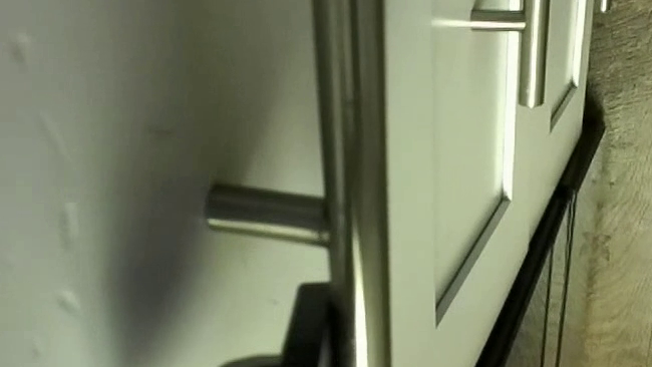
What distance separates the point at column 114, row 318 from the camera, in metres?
About 0.13m.
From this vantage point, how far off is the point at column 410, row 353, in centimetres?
About 28cm.
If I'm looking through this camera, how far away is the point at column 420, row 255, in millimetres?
About 283mm.
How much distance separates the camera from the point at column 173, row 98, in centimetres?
About 14cm.
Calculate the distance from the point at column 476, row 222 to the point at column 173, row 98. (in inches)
About 11in.
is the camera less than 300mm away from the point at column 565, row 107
No.
